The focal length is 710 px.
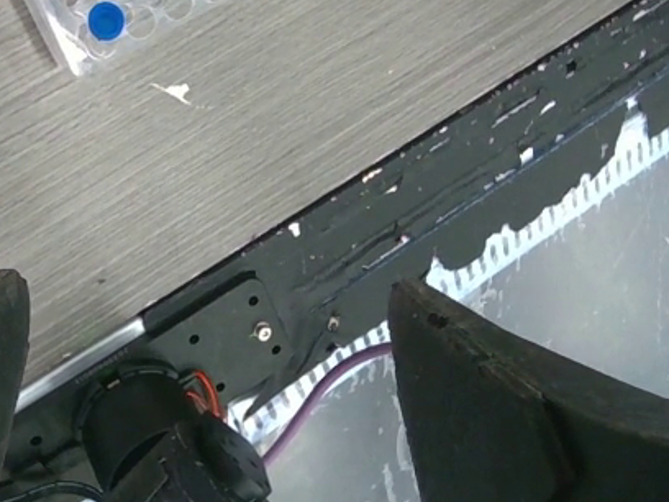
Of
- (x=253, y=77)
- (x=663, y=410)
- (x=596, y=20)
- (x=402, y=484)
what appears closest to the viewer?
(x=663, y=410)

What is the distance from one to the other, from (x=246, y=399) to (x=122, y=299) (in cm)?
10.9

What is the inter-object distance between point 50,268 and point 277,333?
144mm

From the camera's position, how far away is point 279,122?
383 mm

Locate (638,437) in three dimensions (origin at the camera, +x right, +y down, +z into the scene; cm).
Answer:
(2.6, 1.6, 6.9)

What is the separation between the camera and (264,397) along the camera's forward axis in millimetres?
444

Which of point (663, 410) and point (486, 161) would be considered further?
point (486, 161)

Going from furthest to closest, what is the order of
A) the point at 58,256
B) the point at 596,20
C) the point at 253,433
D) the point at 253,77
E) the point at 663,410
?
the point at 596,20, the point at 253,433, the point at 253,77, the point at 58,256, the point at 663,410

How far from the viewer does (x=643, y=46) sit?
0.517 m

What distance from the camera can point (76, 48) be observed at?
0.939 feet

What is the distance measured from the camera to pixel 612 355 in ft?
2.105

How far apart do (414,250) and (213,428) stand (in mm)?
207

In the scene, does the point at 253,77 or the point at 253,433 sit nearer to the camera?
the point at 253,77

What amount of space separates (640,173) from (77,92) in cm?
42.6

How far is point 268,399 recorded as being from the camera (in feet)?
1.468

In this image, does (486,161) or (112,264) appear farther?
(486,161)

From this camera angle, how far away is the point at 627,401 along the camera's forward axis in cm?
8.9

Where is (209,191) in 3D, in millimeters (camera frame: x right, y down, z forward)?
(-68, -32, 375)

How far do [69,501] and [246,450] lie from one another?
0.151 metres

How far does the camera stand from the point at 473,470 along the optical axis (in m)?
0.106

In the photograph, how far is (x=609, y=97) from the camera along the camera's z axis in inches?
20.36

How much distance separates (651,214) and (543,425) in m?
0.557

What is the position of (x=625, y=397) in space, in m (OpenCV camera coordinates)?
(0.033, 0.017, 0.090)
